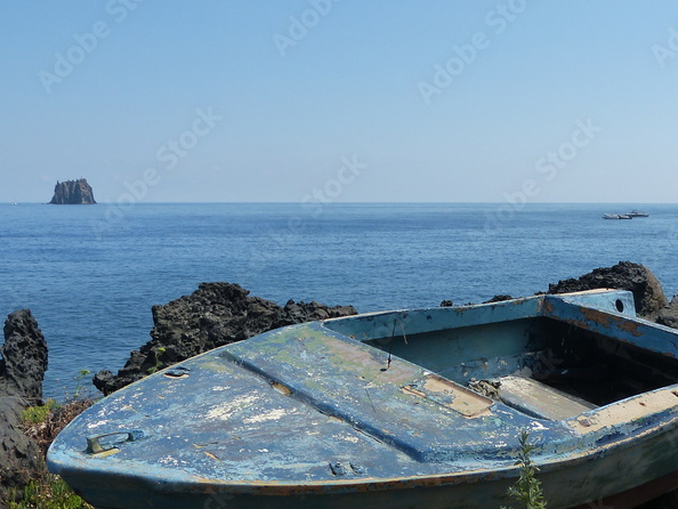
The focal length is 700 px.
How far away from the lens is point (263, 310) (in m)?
11.7

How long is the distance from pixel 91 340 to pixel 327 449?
18.6m

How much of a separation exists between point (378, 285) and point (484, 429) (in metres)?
28.0

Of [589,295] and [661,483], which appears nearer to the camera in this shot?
[661,483]

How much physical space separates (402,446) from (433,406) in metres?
0.63

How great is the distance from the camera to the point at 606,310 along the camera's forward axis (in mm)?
7530

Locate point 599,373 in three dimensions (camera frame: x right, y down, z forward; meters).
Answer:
(2.91, 1.34, 7.58)

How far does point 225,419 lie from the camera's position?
442 centimetres

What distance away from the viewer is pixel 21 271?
41.0 metres

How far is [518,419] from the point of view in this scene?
4.35 m

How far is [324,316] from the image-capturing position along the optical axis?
35.9ft

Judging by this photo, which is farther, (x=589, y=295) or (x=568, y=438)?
(x=589, y=295)

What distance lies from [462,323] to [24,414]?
5.94 m

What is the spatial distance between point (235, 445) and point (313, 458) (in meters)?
0.47

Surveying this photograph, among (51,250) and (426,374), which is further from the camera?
(51,250)

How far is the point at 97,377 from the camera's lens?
11.5 meters

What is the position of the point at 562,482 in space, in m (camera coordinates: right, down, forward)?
(1.35, 1.38, 4.12)

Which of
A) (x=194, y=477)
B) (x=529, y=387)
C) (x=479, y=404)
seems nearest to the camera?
(x=194, y=477)

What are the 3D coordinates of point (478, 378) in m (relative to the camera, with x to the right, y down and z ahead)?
(1.51, 1.34, 7.45)

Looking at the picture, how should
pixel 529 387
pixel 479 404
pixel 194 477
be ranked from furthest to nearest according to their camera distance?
pixel 529 387 > pixel 479 404 > pixel 194 477

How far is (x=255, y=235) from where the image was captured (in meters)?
80.6

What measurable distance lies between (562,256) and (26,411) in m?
44.6

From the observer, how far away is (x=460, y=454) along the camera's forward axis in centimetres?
393
